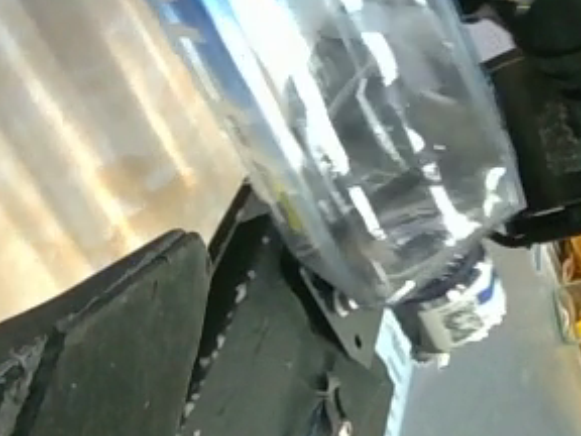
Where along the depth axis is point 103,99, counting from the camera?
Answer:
around 11.3 inches
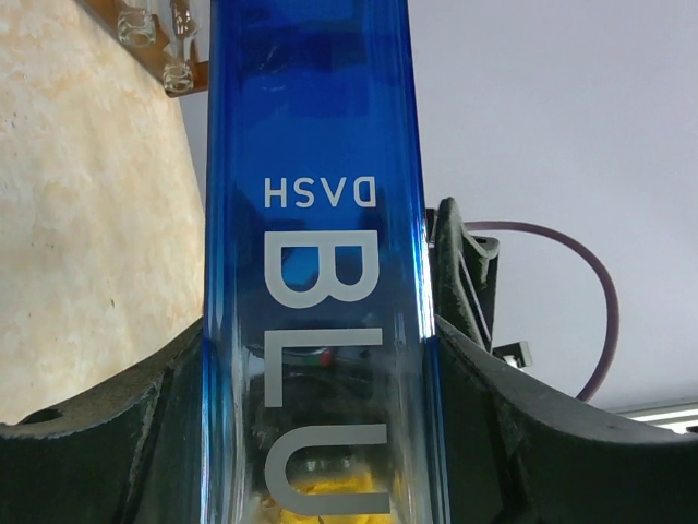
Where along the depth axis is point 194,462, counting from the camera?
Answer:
around 4.2 inches
